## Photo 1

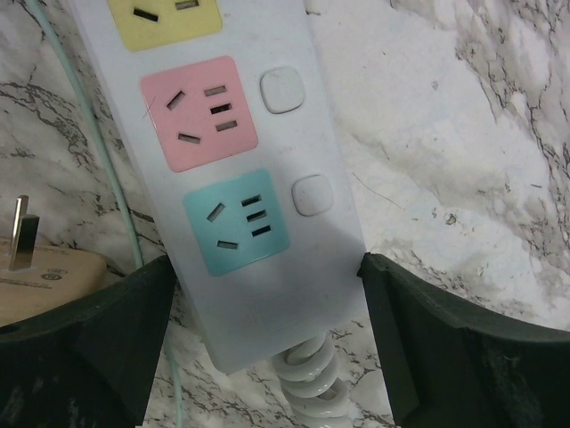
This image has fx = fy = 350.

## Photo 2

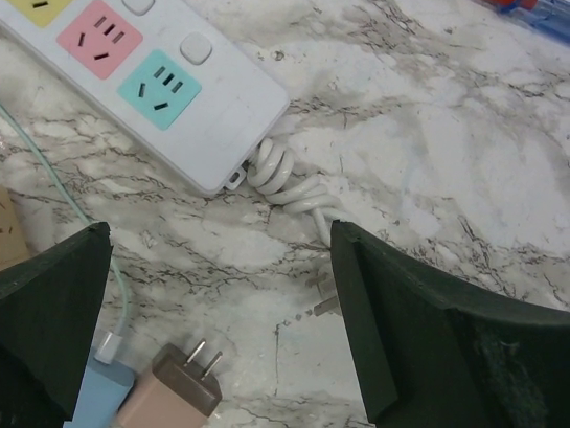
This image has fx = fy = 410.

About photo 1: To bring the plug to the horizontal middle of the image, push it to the right.
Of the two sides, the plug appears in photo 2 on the left.
